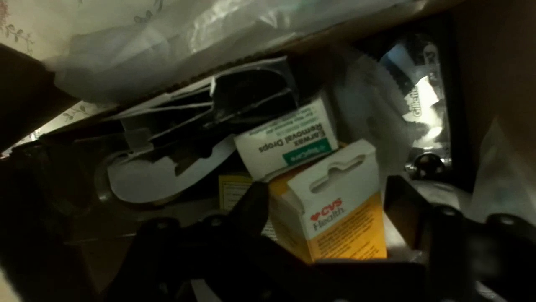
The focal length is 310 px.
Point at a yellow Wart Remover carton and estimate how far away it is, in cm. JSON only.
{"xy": [326, 211], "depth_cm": 13.3}
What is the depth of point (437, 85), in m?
0.19
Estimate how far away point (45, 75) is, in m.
0.16
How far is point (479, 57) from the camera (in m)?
0.17
